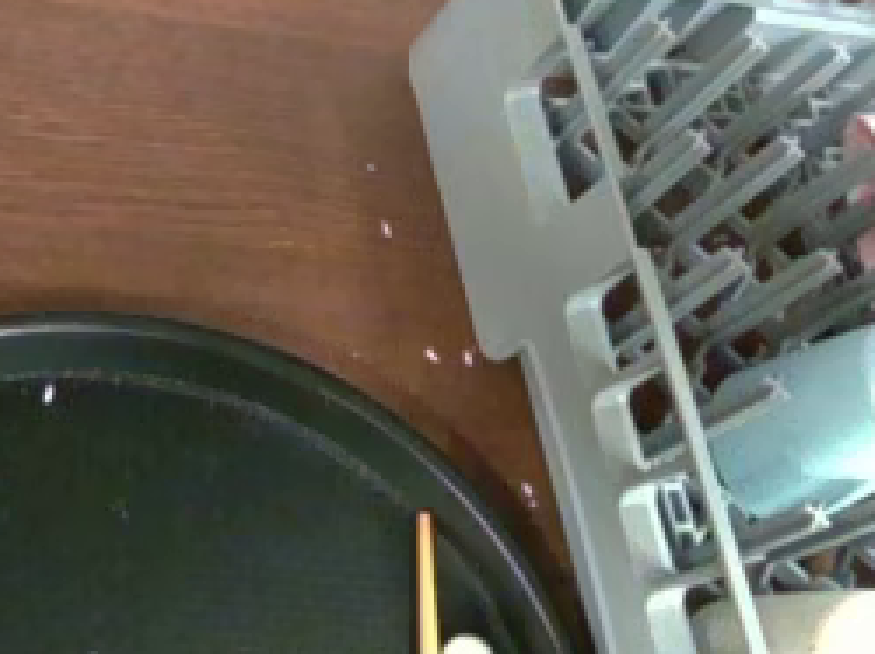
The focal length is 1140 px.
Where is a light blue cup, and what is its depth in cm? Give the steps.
Position in the image: (866, 410)
Endpoints: (811, 348), (866, 491)
Apparent span = √((866 − 811)² + (491 − 348)²) = 153 px
Physical span ≈ 6.3 cm
Distance = focal length × physical span ÷ apparent span = 1140 × 6.3 ÷ 153 = 46.9 cm
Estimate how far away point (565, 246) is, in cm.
44.4
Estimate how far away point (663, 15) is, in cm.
54.2
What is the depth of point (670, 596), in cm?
41.8
